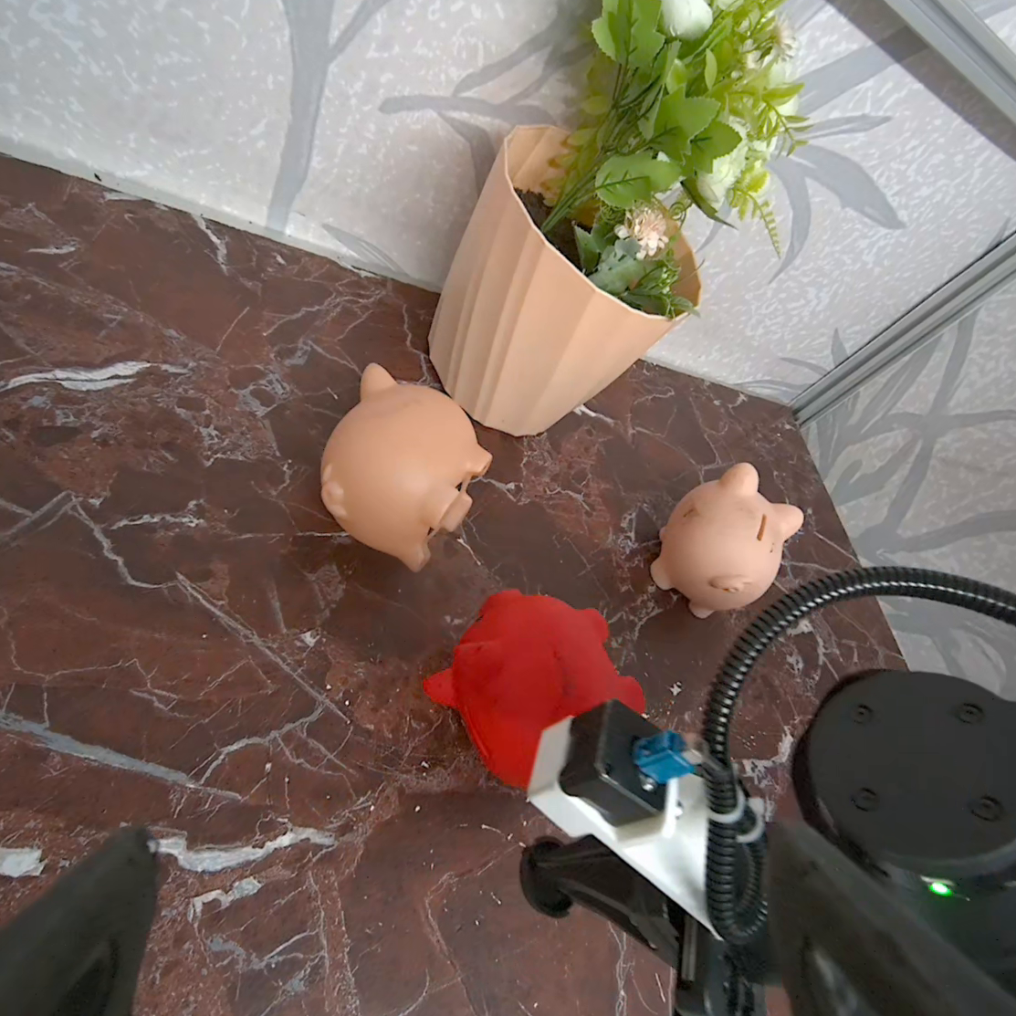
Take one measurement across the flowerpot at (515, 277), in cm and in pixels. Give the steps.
Physical size ≈ 17.1 cm
Edge pixels: (475, 210), (588, 399)
Size in pixels = √((588 - 475)² + (399 - 210)²) = 220 px
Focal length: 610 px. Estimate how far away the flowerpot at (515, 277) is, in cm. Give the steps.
Depth = focal length · physical size / size in pixels = 610 · 17.1 / 220 = 47.4 cm
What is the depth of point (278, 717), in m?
0.377
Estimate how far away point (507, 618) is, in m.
0.385
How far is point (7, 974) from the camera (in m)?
0.067
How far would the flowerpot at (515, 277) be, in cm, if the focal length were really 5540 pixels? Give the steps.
Depth = focal length · physical size / size in pixels = 5540 · 17.1 / 220 = 430.6 cm
